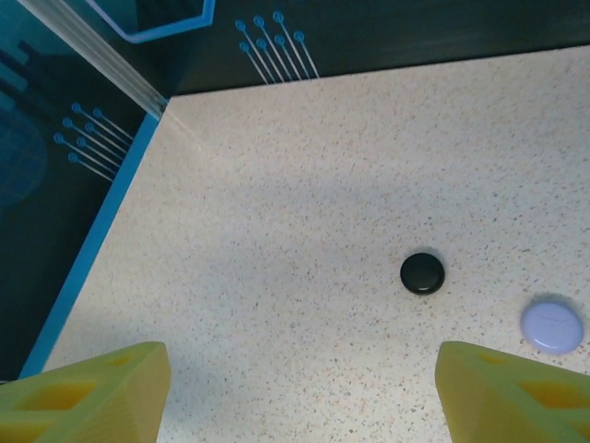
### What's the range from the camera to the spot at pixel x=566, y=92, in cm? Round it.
44 centimetres

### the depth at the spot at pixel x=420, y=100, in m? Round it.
0.53 metres

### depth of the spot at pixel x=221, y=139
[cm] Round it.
68 centimetres

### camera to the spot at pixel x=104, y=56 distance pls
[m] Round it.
0.73 metres

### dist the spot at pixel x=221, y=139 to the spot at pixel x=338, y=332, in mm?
427 millimetres

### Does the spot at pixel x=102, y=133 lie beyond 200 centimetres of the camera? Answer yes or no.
no

